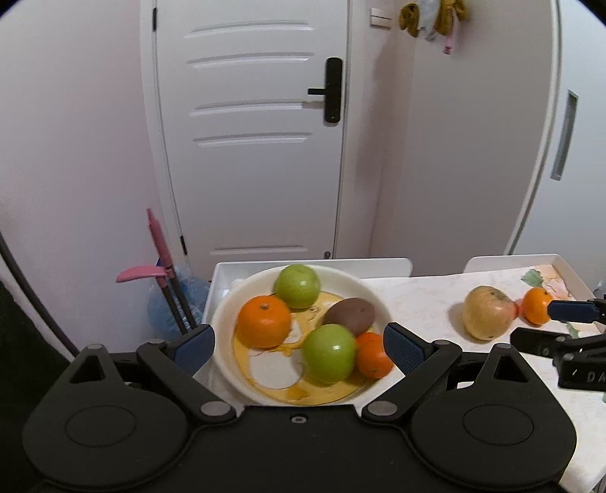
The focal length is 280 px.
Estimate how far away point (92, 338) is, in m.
0.627
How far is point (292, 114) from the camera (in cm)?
101.5
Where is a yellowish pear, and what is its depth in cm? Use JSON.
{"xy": [486, 313], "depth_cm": 27.9}
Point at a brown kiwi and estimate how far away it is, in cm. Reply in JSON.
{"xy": [350, 313], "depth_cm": 29.3}
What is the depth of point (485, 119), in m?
0.486
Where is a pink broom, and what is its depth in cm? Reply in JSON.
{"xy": [161, 247], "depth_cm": 44.2}
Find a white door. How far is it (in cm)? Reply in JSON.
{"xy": [257, 151], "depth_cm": 109.6}
